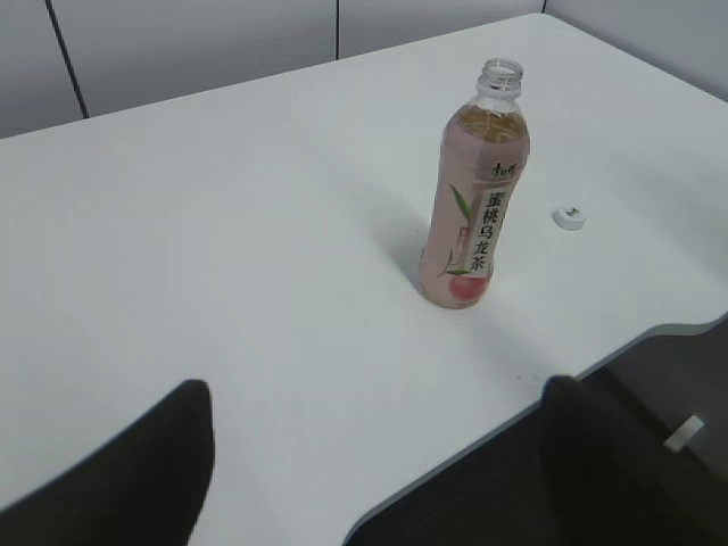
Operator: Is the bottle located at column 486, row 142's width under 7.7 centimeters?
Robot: Yes.
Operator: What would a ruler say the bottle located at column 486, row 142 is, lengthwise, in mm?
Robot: It measures roughly 176 millimeters.
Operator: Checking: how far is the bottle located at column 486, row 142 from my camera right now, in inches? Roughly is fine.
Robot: The bottle located at column 486, row 142 sits about 13 inches away.
